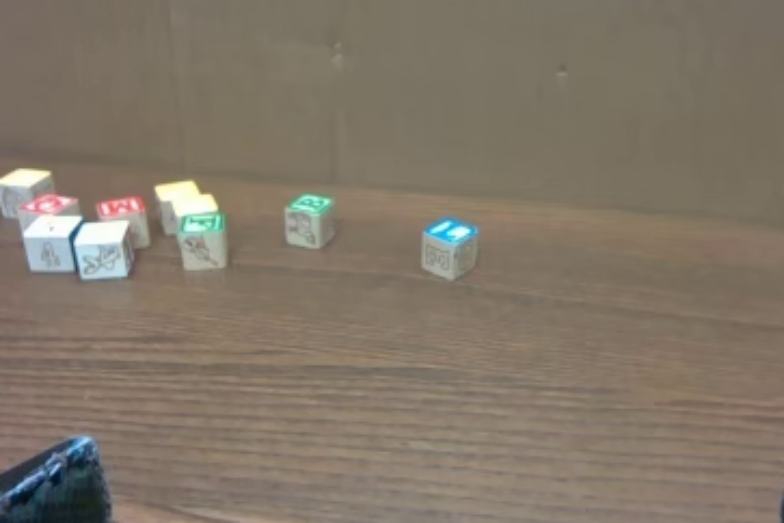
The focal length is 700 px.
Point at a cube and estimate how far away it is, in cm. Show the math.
Location: (450, 236)
Edge pixels: (449, 219), (449, 277)
Size in the image = 277 − 219 = 58 px
Physical size ≈ 4.1 cm
Distance from the camera = focal length × physical size / size in the image = 700 × 4.1 / 58 = 49.5 cm
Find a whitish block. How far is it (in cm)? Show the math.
Location: (50, 232)
Edge pixels: (52, 217), (52, 271)
Size in the image = 271 − 217 = 54 px
Physical size ≈ 3.7 cm
Distance from the camera = focal length × physical size / size in the image = 700 × 3.7 / 54 = 48.0 cm
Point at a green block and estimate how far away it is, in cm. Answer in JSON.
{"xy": [314, 204], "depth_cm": 53.0}
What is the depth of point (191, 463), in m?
0.335
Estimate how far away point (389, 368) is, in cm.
40.6
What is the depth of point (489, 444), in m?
0.356
